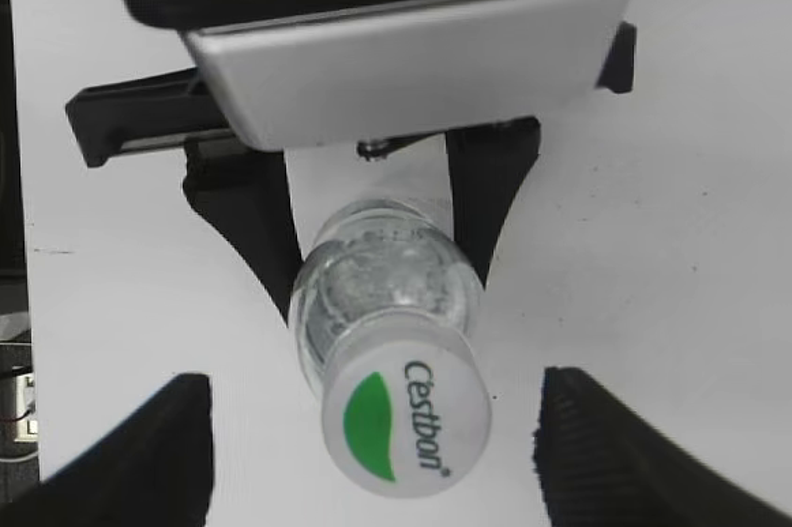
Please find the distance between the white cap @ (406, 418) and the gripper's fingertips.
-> 5 millimeters.
